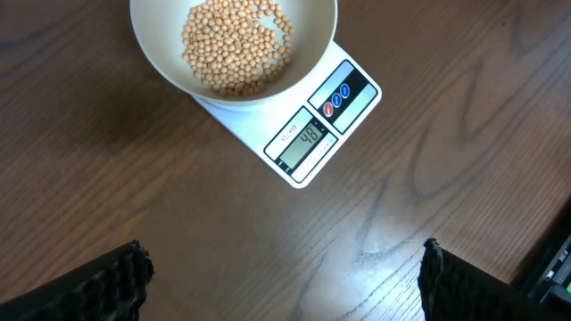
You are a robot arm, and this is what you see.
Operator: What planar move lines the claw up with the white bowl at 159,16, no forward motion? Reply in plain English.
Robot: Needs 4.4 inches to the left and 3.0 inches up to point at the white bowl at 159,16.
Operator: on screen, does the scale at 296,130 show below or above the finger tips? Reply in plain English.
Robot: In the picture, the scale at 296,130 is above the finger tips.
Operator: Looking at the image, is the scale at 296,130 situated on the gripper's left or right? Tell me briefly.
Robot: Right for the scale at 296,130.
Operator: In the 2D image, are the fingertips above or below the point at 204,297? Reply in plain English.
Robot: The fingertips appear above the point at 204,297 in the 2D image.
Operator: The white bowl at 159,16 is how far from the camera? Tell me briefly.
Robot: Roughly 10.0 inches from the viewpoint.
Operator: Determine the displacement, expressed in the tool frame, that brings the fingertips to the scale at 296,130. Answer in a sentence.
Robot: The hand-frame displacement from the fingertips to the scale at 296,130 is 0.4 inches to the right, 1.4 inches down and 8.9 inches forward.
